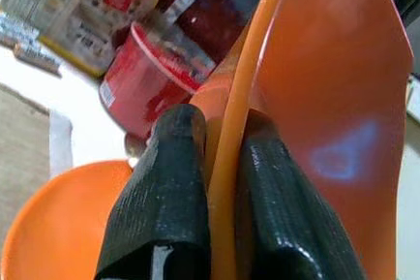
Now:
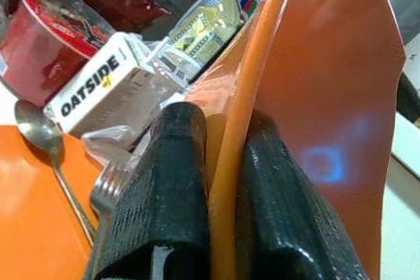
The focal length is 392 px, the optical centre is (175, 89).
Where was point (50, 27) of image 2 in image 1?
[159, 62]
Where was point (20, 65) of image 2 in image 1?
[127, 97]
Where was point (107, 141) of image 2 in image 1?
hidden
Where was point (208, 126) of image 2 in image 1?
on the gripper
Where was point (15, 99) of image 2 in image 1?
[122, 131]
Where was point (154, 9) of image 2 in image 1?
hidden
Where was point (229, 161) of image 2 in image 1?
on the gripper
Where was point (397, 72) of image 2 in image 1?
moved
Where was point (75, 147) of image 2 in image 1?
hidden
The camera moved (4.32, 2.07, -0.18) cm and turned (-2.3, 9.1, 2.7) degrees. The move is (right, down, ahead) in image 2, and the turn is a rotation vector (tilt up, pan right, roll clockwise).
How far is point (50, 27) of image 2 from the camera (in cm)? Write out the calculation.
Match in image 1: (159, 62)
Lens distortion: small
With the camera's turn undone = (159, 62) rotated by (2.3, -9.1, -2.7) degrees = (94, 48)
Shift in x = 94 - 50 = 44 px
Pixels from centre = 94 - 175 = -81 px
Depth = (focal length * move right - pixels from centre * move ahead) / shift = (392 * 4.32 - (-81) * (-0.18)) / 44 = (1693.44 - 14.58) / 44 = 1678.86 / 44 = 38.2 cm
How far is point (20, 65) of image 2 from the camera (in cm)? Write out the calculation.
Match in image 1: (127, 97)
Lens distortion: small
With the camera's turn undone = (127, 97) rotated by (2.3, -9.1, -2.7) degrees = (62, 85)
Shift in x = 62 - 20 = 42 px
Pixels from centre = 62 - 175 = -113 px
Depth = (focal length * move right - pixels from centre * move ahead) / shift = (392 * 4.32 - (-113) * (-0.18)) / 42 = (1693.44 - 20.34) / 42 = 1673.1 / 42 = 39.8 cm
